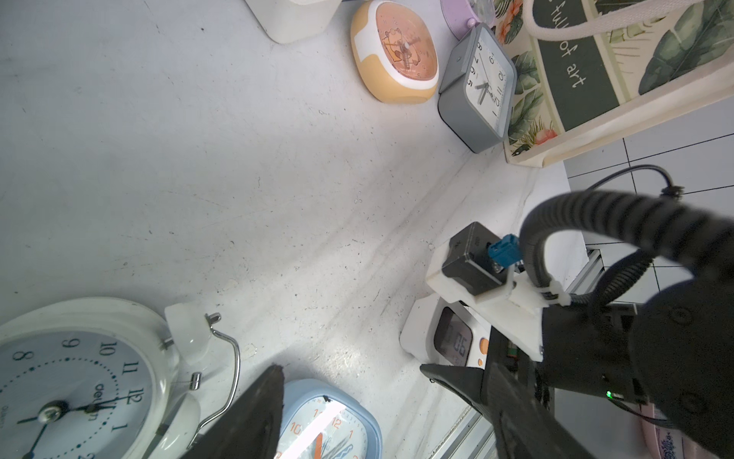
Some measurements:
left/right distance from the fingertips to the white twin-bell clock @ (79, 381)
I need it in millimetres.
130 millimetres to the left

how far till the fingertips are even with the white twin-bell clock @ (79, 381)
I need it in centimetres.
1.0 centimetres

